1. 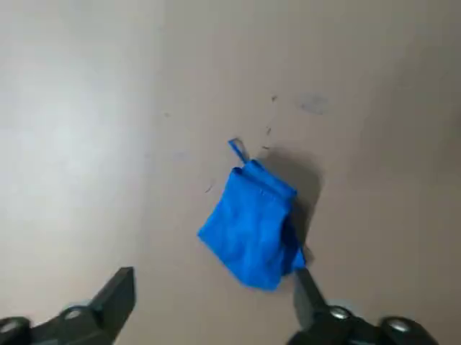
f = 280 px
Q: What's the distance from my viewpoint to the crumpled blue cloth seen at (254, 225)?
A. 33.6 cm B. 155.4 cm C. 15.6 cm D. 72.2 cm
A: A
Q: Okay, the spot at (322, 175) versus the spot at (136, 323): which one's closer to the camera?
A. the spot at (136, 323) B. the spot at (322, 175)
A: B
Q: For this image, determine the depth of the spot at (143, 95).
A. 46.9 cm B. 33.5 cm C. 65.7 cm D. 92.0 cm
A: B
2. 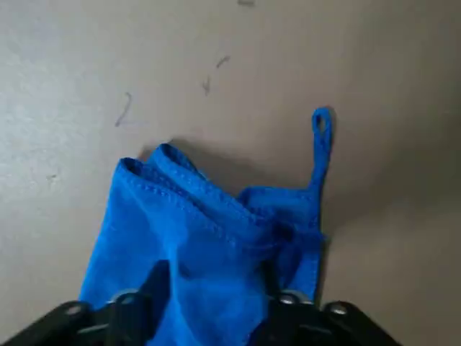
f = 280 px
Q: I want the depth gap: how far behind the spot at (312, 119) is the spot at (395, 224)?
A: 2.4 cm.
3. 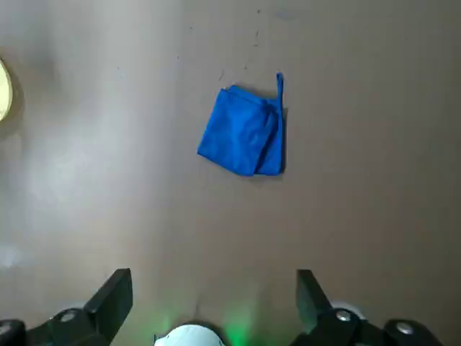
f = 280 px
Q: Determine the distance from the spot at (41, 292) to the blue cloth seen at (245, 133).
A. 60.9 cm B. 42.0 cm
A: A
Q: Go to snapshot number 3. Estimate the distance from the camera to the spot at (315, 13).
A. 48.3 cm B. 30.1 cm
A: A
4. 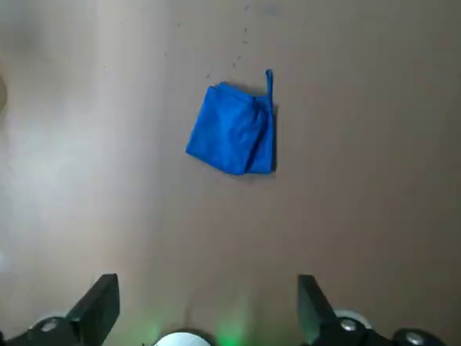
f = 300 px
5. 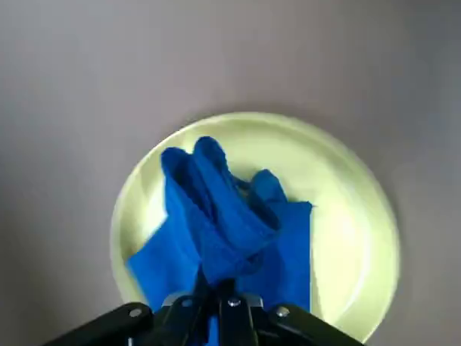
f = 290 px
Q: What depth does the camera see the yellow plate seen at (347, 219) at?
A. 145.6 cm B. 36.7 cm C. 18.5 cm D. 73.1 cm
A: C
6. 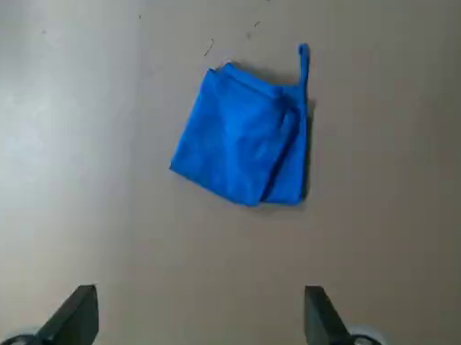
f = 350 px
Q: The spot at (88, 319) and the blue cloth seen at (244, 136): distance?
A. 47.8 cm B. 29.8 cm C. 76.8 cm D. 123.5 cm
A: B
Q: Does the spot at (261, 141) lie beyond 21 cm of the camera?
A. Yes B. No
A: A
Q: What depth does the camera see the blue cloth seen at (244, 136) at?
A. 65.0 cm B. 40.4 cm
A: B
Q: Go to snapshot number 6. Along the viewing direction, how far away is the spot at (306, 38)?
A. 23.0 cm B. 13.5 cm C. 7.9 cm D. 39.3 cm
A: D
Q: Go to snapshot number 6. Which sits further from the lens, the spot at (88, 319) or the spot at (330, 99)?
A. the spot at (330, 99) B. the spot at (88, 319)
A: A
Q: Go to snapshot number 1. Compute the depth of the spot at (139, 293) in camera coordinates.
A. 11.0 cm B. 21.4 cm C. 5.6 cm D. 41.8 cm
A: D
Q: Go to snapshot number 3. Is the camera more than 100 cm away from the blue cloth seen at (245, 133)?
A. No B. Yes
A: A
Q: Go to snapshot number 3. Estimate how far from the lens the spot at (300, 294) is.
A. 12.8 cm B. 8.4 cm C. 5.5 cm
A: A
